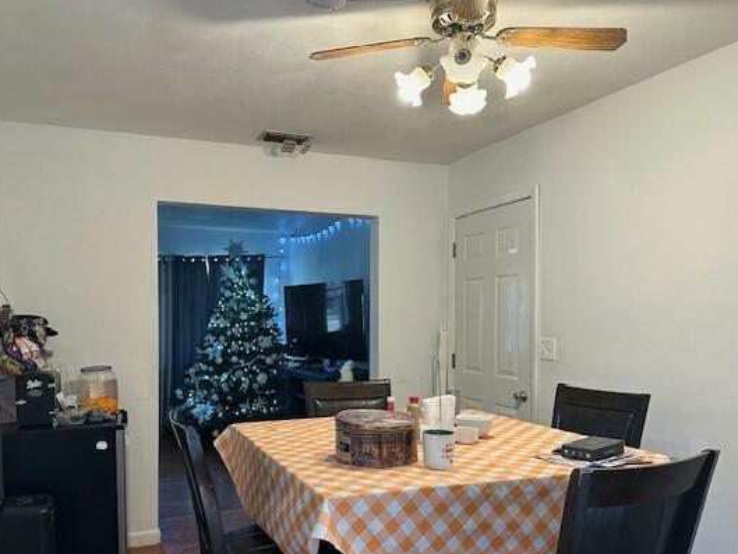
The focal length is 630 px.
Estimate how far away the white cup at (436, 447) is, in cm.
182.9
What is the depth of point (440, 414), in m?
2.277
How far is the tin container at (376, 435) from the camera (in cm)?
187.7
